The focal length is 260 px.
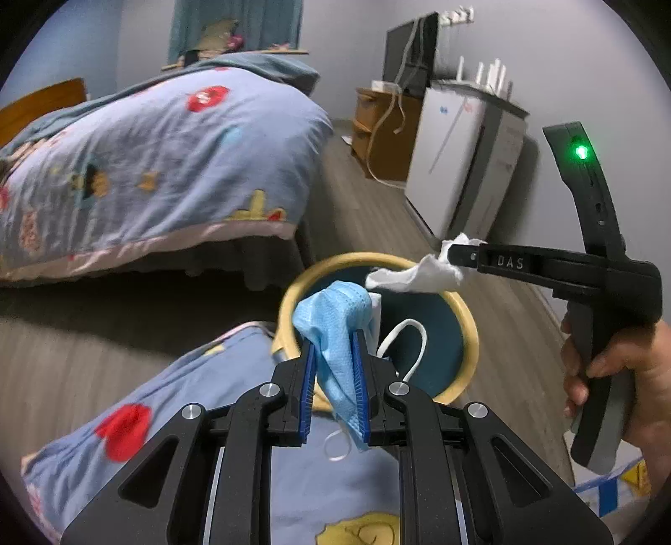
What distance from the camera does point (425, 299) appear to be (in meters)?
0.397

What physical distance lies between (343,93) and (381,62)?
0.577 m

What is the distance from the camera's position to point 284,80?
1.505 ft

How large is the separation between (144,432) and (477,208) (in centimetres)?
101.8

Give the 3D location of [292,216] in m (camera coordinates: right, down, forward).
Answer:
(-0.054, -0.076, 0.318)

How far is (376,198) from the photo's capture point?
46.39 inches

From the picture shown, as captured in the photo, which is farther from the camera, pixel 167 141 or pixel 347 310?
pixel 167 141

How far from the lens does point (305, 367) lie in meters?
0.092

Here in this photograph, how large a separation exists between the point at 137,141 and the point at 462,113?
86.1 cm

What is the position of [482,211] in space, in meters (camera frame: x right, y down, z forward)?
(0.529, -0.233, 0.799)

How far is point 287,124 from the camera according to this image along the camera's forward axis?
30.7cm

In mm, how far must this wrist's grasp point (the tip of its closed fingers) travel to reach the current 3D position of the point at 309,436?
161

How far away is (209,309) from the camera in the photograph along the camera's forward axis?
0.609 metres

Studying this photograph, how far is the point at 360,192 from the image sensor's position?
1.204 m

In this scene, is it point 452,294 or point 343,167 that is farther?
point 343,167

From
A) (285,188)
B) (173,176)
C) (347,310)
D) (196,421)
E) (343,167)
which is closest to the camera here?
(196,421)

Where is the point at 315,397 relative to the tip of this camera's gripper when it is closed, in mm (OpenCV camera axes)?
(-19, 85, 107)

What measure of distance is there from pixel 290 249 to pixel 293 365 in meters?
0.418

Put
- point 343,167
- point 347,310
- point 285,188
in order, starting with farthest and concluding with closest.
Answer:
1. point 343,167
2. point 285,188
3. point 347,310

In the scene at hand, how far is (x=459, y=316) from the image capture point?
335 mm

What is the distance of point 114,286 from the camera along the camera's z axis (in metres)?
0.602

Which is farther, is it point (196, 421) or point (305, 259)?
point (305, 259)

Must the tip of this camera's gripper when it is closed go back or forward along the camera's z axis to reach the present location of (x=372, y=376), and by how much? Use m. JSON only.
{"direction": "back", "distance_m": 0.047}

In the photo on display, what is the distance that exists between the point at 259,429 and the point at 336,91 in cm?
305.0

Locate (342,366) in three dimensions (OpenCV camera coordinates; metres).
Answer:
(0.003, 0.038, 0.105)

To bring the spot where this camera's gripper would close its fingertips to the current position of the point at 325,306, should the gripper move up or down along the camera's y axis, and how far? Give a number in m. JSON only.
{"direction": "up", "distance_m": 0.021}

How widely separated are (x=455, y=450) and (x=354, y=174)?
1.471m
